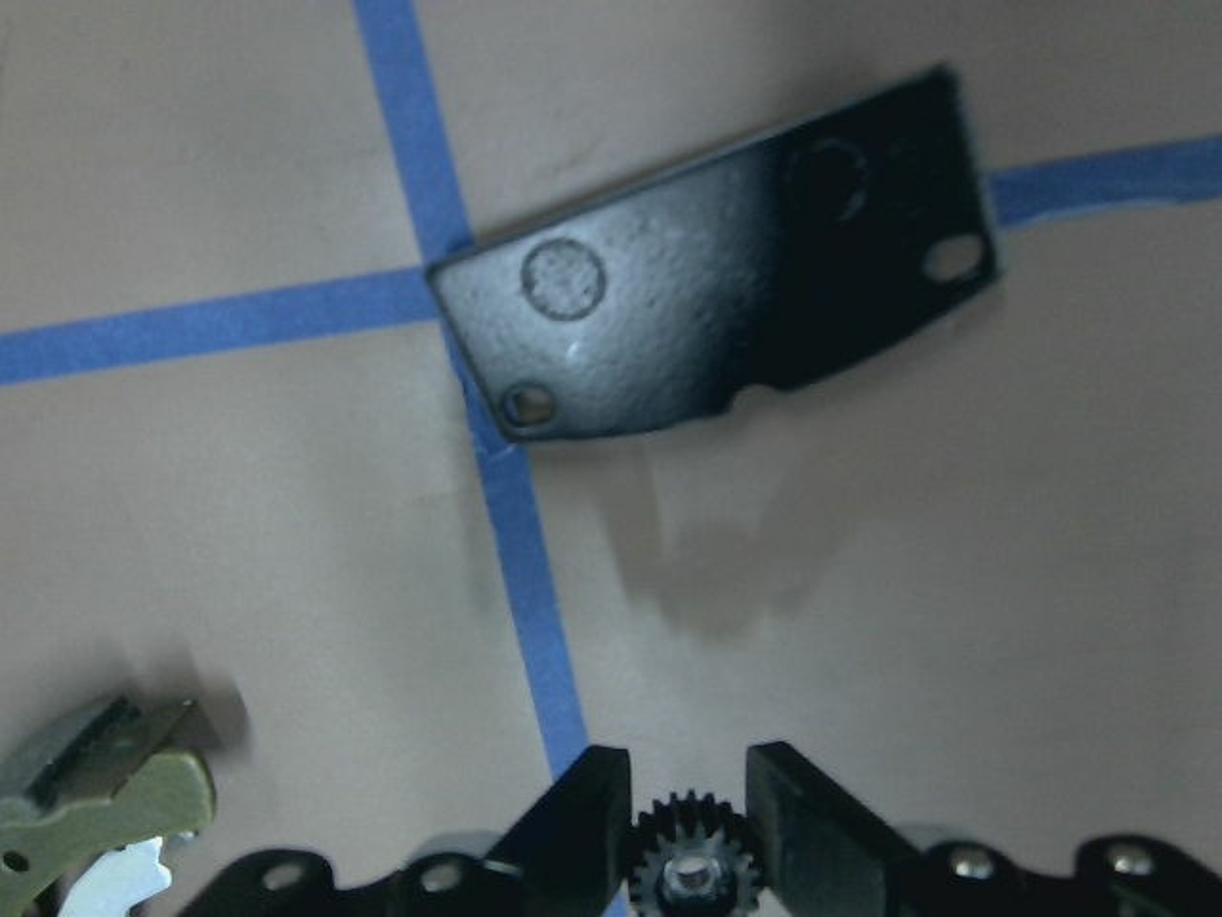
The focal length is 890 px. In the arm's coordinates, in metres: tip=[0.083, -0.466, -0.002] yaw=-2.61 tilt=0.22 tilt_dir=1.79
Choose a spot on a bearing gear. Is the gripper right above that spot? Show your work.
Bearing gear: at (694, 845)
Spot straight below the gripper: (684, 779)
Gap right in the picture ≈ 0.001 m
Gap up in the picture ≈ 0.008 m, ignoring height (the point only appears below the landing spot because of the viewpoint)
Picture right, in the arm's axes = (cos(yaw), sin(yaw)) = (cos(-2.61), sin(-2.61)) = (-0.862, -0.507)
Picture up, in the arm's axes = (-sin(yaw), cos(yaw)) = (0.507, -0.862)
Move = gap right × picture right + gap up × picture up = 0.001 × (-0.862, -0.507) + 0.008 × (0.507, -0.862) = (0.003, -0.007) m
New position = tip + move = (0.083, -0.466) + (0.003, -0.007) = (0.086, -0.473) m
Distance to move = √(0.003² + (-0.007)²) = 0.008 m
Lined up (within 0.02 m)? 0.008 < 0.02, so yes
